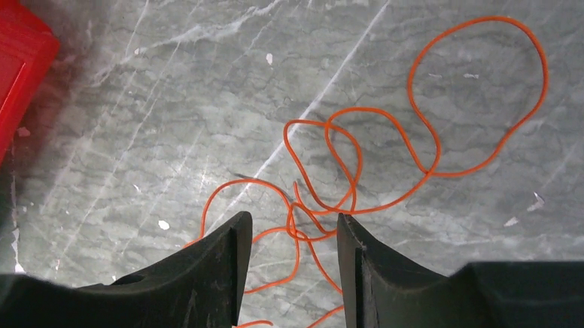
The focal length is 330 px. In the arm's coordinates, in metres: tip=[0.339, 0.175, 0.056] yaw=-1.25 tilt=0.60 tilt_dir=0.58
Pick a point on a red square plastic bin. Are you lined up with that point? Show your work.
Red square plastic bin: at (20, 44)
Where the gripper would land if it went straight down: (312, 187)
Error right in the picture ≈ -0.137 m
Error up in the picture ≈ 0.078 m
Picture right, in the arm's axes = (cos(yaw), sin(yaw)) = (cos(-1.25), sin(-1.25)) = (0.315, -0.949)
Picture up, in the arm's axes = (-sin(yaw), cos(yaw)) = (0.949, 0.315)
Move = error right * picture right + error up * picture up = -0.137 * (0.315, -0.949) + 0.078 * (0.949, 0.315) = (0.031, 0.155) m
Target = tip + move = (0.339, 0.175) + (0.031, 0.155) = (0.370, 0.330) m
Distance to move = sqrt(0.031^2 + 0.155^2) = 0.158 m
Lined up (within 0.02 m)? 0.158 >= 0.02, so no
